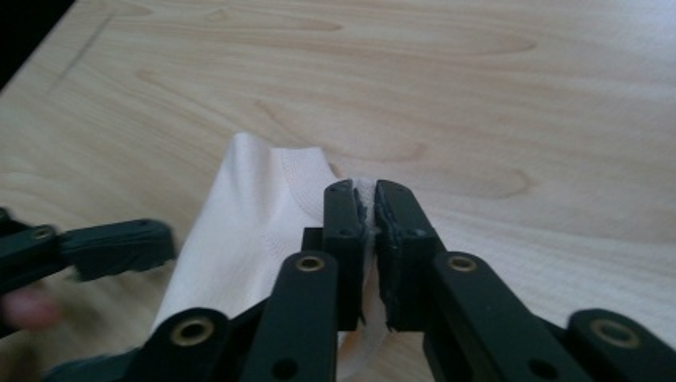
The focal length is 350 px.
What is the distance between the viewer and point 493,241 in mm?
123

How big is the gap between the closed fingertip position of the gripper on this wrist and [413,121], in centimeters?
6.1

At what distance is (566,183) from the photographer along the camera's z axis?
122 millimetres

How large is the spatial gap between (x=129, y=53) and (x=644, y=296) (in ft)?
1.072

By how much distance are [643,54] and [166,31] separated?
0.281 metres

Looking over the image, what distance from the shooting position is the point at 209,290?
0.101m

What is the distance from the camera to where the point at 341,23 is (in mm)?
194

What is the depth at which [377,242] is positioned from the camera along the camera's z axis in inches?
3.37

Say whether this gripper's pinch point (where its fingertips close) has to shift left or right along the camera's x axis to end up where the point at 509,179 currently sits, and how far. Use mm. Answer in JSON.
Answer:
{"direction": "right", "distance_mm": 56}

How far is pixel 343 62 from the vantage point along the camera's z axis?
182 mm

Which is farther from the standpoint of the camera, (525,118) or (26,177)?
(26,177)

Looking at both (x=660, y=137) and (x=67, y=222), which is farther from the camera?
(x=67, y=222)

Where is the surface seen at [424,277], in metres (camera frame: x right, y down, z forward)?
(0.018, 0.018, 0.073)

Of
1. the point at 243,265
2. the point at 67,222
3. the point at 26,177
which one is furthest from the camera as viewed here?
the point at 26,177

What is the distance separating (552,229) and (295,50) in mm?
158

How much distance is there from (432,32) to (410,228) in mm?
132

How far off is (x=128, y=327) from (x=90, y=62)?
22.8 cm

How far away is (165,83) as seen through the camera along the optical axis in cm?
23.0

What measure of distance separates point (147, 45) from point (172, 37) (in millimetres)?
24

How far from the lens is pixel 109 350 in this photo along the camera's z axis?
0.162 m

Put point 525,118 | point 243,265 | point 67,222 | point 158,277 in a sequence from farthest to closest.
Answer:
1. point 67,222
2. point 158,277
3. point 525,118
4. point 243,265

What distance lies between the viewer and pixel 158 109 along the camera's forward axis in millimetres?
222

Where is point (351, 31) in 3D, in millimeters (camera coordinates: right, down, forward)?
(8, -87, 189)

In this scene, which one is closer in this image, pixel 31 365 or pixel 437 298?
pixel 437 298

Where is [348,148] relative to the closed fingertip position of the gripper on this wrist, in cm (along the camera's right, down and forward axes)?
(-0.4, -2.6, 4.7)

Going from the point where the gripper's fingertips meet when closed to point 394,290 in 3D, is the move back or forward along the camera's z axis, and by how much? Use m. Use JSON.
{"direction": "back", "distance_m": 0.038}

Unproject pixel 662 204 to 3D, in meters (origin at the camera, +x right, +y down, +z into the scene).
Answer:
(0.104, 0.004, 0.110)
